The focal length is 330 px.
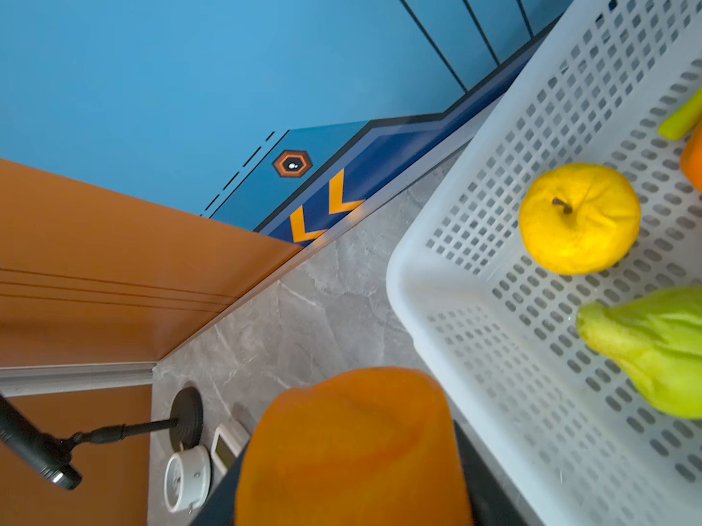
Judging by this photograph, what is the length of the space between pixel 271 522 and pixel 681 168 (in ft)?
0.990

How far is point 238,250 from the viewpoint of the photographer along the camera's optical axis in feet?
1.685

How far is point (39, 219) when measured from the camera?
36.6 cm

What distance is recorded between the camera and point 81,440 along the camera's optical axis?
0.535 m

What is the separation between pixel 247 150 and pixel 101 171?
0.468ft

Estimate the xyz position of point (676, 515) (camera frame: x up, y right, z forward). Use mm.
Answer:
(-145, 200, 200)

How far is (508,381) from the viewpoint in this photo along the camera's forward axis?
23.3 cm

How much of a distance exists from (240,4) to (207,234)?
0.291 metres

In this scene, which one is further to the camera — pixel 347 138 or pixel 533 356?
pixel 347 138

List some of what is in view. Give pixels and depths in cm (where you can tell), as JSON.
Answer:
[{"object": "orange fruit", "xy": [354, 461]}, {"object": "white basket", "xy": [459, 321], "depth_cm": 26.6}, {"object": "green pear", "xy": [677, 351], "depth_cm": 17.4}, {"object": "yellow fruit", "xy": [578, 220], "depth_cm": 20.9}]

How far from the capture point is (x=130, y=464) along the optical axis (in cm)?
74.0

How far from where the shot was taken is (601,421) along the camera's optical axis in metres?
0.238

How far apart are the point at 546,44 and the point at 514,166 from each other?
0.254ft

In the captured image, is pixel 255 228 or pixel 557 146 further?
pixel 255 228

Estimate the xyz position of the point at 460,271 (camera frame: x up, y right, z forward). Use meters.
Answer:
(-0.007, 0.098, 0.291)

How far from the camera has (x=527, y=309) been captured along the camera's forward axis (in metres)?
0.284

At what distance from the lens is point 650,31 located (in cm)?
22.4

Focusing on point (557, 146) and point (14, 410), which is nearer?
point (557, 146)
